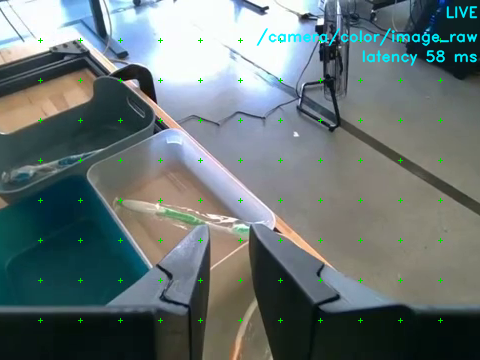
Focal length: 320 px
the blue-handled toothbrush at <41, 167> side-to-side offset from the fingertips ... left by 23.1 cm
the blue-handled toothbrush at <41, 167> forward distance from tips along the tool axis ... 31.6 cm
